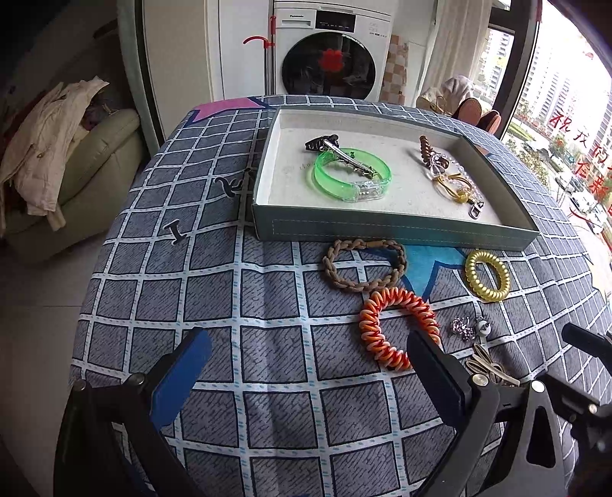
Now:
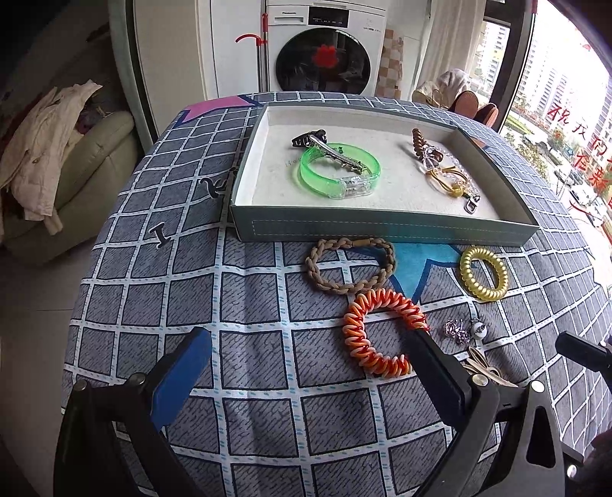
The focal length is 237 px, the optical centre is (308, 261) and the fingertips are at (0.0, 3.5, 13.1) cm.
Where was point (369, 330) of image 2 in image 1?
[383, 326]
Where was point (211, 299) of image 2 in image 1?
[231, 295]
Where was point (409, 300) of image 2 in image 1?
[420, 298]
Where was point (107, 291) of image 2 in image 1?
[119, 286]
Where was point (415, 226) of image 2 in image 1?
[423, 229]
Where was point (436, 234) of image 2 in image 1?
[443, 237]
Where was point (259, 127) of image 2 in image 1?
[273, 129]
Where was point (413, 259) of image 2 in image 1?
[422, 261]
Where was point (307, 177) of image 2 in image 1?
[322, 180]
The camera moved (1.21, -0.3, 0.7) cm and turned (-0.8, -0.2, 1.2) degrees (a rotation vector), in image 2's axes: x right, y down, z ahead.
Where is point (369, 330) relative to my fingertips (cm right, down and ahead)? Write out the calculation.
In image 1: (383, 326)
Lens distortion: too large to triangulate
Estimated depth ≈ 13.4 cm
Right of the camera ≈ 3.6 cm
Down from the camera ≈ 4.1 cm
From the fingertips = (right, down, depth) - fingertips = (3.6, 4.1, 13.4) - (0.0, 3.5, 13.1) = (3.6, 0.6, 0.3) cm
Between the fingers? maybe
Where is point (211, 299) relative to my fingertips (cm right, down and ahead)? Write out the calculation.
In image 1: (231, 295)
Lens distortion: too large to triangulate
Estimated depth ≈ 13.8 cm
Right of the camera ≈ -6.1 cm
Down from the camera ≈ 2.4 cm
From the fingertips = (right, down, depth) - fingertips = (-6.1, 2.4, 13.8) - (0.0, 3.5, 13.1) = (-6.1, -1.1, 0.7) cm
Between the fingers? no
